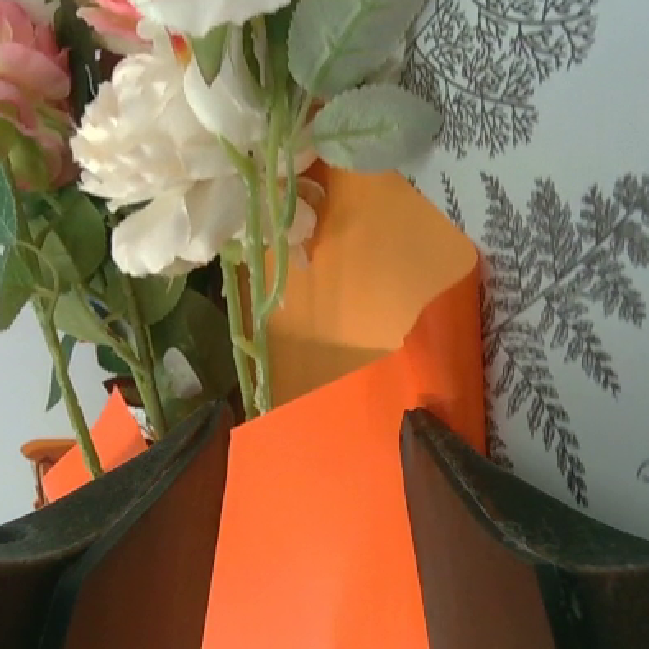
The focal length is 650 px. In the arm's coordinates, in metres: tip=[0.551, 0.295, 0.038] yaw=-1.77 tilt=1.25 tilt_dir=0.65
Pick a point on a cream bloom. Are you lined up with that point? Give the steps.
Cream bloom: pixel (189, 10)
Going straight down, the gripper lands at: (369, 413)
Offset right in the picture: about -0.006 m
Offset up in the picture: about 0.086 m
Picture right, in the arm's axes = (cos(yaw), sin(yaw)) = (cos(-1.77), sin(-1.77)) = (-0.198, -0.980)
Picture up, in the arm's axes = (-sin(yaw), cos(yaw)) = (0.980, -0.198)
Move = offset right * picture right + offset up * picture up = -0.006 * (-0.198, -0.980) + 0.086 * (0.980, -0.198) = (0.085, -0.011) m
Goal = tip + move = (0.551, 0.295) + (0.085, -0.011) = (0.636, 0.284) m
Distance to move = sqrt(0.085^2 + (-0.011)^2) = 0.086 m
Lined up (within 0.02 m)? 0.086 >= 0.02, so no
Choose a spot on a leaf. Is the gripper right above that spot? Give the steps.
Leaf: pixel (375, 127)
Going straight down, the gripper lands at: (369, 413)
Offset right in the picture: about 0.004 m
Offset up in the picture: about 0.065 m
Picture right, in the arm's axes = (cos(yaw), sin(yaw)) = (cos(-1.77), sin(-1.77)) = (-0.198, -0.980)
Picture up, in the arm's axes = (-sin(yaw), cos(yaw)) = (0.980, -0.198)
Move = offset right * picture right + offset up * picture up = 0.004 * (-0.198, -0.980) + 0.065 * (0.980, -0.198) = (0.063, -0.017) m
Goal = tip + move = (0.551, 0.295) + (0.063, -0.017) = (0.614, 0.278) m
Distance to move = sqrt(0.063^2 + (-0.017)^2) = 0.065 m
Lined up (within 0.02 m)? 0.065 >= 0.02, so no
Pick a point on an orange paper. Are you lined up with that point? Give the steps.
Orange paper: pixel (316, 644)
Going straight down, the gripper lands at: (369, 413)
Offset right in the picture: about -0.013 m
Offset up in the picture: about -0.070 m
Picture right, in the arm's axes = (cos(yaw), sin(yaw)) = (cos(-1.77), sin(-1.77)) = (-0.198, -0.980)
Picture up, in the arm's axes = (-sin(yaw), cos(yaw)) = (0.980, -0.198)
Move = offset right * picture right + offset up * picture up = -0.013 * (-0.198, -0.980) + (-0.070) * (0.980, -0.198) = (-0.066, 0.027) m
Goal = tip + move = (0.551, 0.295) + (-0.066, 0.027) = (0.485, 0.322) m
Distance to move = sqrt((-0.066)^2 + 0.027^2) = 0.071 m
Lined up (within 0.02 m)? 0.071 >= 0.02, so no
